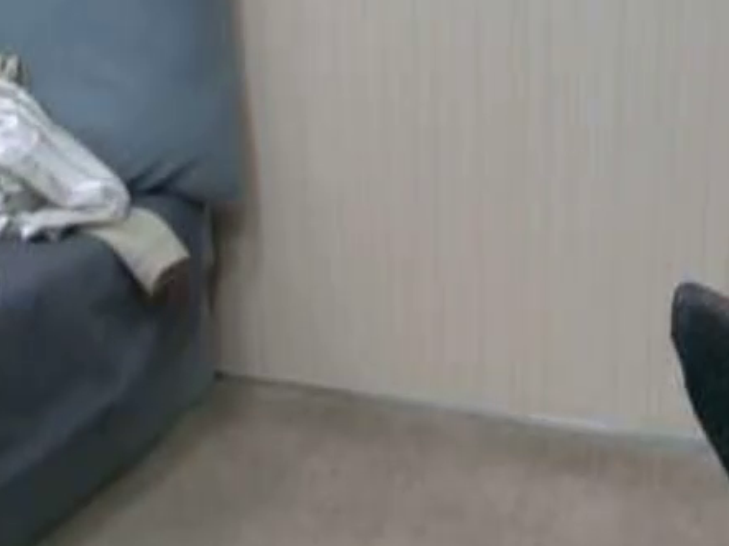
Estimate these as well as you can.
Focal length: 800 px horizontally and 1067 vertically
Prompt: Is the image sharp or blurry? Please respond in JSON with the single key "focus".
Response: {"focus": "blurry"}

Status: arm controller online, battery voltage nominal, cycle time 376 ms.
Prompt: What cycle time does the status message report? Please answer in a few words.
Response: 376 ms

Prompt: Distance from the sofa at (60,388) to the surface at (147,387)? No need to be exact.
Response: 171 mm

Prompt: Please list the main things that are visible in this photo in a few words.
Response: Dark seat, grey-blue cushion, crumpled fabric, wall, floor, dark object at right

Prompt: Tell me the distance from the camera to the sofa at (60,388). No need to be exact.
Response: 965 mm

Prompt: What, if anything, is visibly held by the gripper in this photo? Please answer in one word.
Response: Nothing

